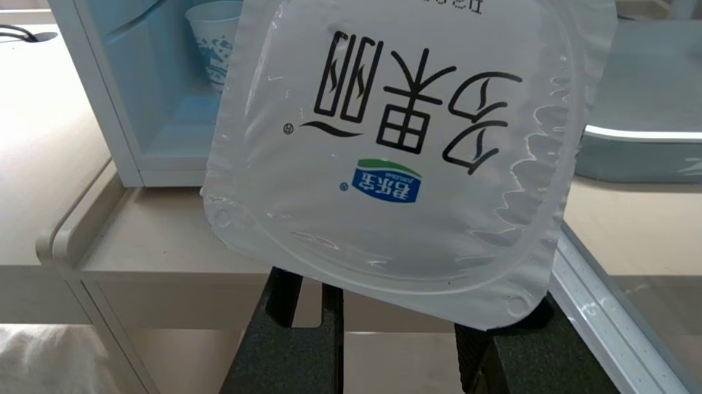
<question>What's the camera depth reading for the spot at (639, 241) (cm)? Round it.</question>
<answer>45 cm</answer>
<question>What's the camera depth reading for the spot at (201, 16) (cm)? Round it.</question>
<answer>53 cm</answer>
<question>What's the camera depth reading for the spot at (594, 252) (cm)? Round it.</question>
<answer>44 cm</answer>
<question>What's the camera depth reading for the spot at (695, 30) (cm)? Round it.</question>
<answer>75 cm</answer>
